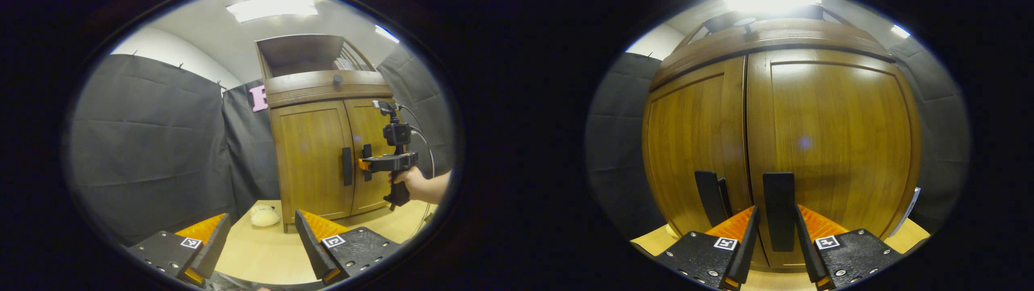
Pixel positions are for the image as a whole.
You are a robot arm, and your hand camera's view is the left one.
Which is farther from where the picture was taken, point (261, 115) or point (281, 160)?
point (261, 115)

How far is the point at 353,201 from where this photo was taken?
0.264 m

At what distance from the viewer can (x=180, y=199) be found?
0.678 metres

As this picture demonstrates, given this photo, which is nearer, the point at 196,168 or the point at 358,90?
the point at 358,90

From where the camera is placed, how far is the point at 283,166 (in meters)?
0.338

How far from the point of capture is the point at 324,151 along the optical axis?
302mm

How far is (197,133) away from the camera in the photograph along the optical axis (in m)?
0.907

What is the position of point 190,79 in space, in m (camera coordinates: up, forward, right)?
(0.672, 0.866, -0.586)

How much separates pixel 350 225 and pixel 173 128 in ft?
3.576

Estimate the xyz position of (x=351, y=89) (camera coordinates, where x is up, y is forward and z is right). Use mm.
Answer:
(188, 261, 268)

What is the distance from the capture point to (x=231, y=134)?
1093 mm

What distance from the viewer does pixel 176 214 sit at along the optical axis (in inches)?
23.97

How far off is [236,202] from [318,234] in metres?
1.134

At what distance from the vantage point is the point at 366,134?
0.257 metres

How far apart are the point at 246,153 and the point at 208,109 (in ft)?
1.783

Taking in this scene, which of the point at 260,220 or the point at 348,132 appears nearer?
the point at 348,132

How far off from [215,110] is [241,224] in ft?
3.455
